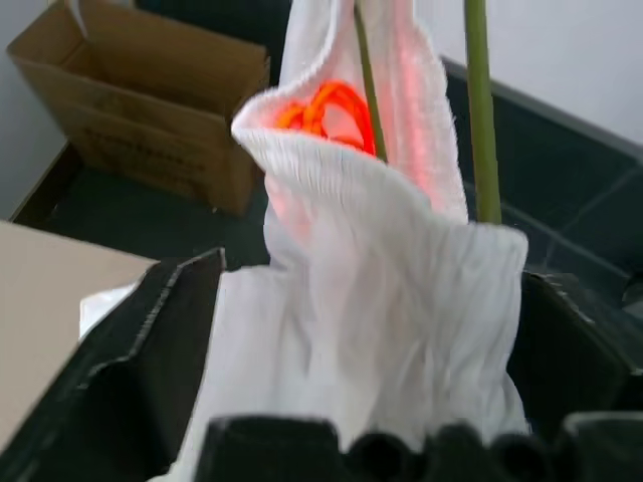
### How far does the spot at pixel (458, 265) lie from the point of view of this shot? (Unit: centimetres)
6.6 cm

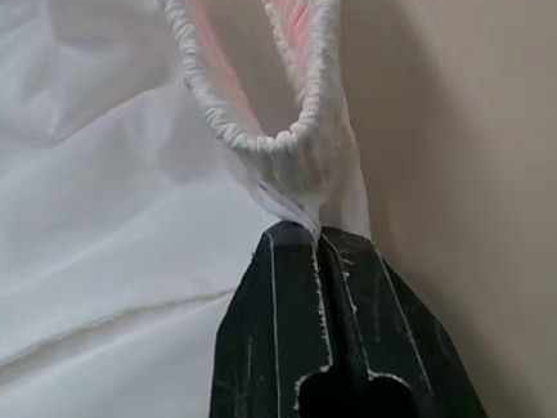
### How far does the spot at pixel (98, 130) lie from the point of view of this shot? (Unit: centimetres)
14.0 cm

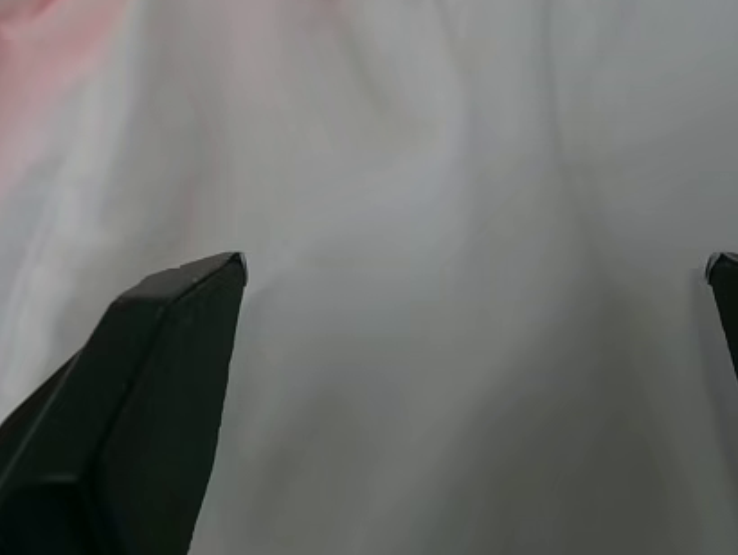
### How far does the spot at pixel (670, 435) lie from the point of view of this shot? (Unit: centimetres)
9.7 cm

